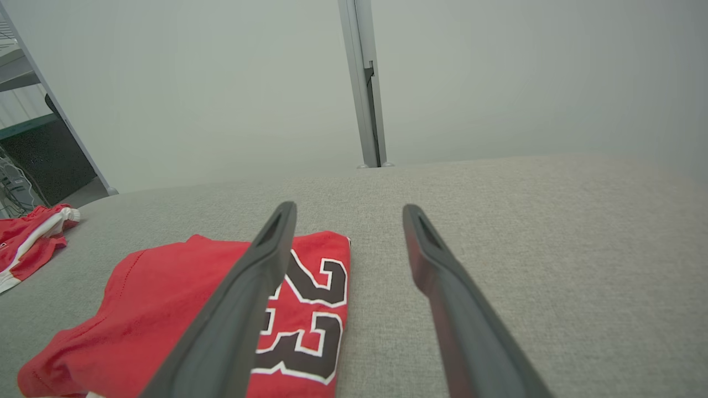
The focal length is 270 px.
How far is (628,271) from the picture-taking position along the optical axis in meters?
0.197

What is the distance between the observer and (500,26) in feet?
1.779

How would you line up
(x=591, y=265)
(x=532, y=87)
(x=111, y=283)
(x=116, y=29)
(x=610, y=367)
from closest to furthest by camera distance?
(x=610, y=367)
(x=591, y=265)
(x=111, y=283)
(x=532, y=87)
(x=116, y=29)

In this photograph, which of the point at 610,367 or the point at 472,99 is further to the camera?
the point at 472,99

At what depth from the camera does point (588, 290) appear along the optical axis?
19.0 cm

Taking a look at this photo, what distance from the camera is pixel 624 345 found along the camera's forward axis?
0.156 metres

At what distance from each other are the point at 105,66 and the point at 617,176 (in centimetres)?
117.0

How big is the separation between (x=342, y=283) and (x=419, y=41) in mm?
577

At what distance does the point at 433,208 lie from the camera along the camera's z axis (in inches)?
11.98

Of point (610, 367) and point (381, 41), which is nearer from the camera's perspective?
point (610, 367)

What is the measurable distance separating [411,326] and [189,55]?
32.31 inches

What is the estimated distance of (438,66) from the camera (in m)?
0.603

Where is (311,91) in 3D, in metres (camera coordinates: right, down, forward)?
(-0.104, -0.264, 0.681)

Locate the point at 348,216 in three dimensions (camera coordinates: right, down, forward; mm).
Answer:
(-4, 25, 316)

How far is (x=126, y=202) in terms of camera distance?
1.682 feet

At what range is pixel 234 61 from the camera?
2.219ft

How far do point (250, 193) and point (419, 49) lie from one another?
18.73 inches

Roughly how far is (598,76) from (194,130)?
102.9 cm

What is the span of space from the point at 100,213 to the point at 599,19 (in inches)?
40.33

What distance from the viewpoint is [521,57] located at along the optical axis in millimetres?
563

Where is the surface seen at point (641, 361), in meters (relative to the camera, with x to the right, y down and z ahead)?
(0.170, 0.098, 0.146)

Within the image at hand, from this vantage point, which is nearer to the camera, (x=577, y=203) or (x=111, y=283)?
(x=111, y=283)

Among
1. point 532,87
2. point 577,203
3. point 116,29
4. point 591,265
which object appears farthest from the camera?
point 116,29
